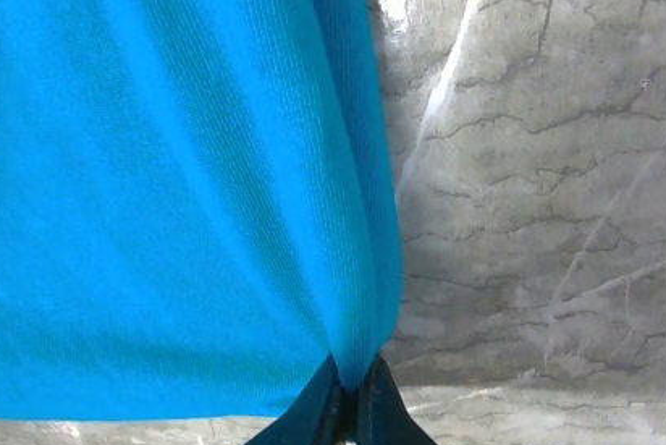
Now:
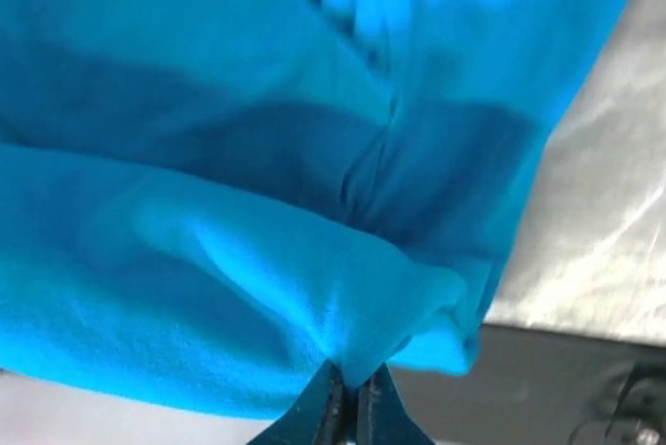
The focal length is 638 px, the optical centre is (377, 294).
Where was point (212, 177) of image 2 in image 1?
out of view
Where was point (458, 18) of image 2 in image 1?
out of view
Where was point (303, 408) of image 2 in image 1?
on the gripper
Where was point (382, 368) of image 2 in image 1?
on the gripper
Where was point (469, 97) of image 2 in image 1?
out of view
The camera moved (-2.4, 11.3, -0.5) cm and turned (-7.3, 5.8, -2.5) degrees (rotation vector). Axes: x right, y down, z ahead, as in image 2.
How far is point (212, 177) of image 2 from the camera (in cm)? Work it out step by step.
Match in image 1: out of view, so can't triangulate
Estimated depth ≈ 23.9 cm
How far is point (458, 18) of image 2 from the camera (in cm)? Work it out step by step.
Match in image 1: out of view, so can't triangulate
Estimated depth ≈ 18.2 cm
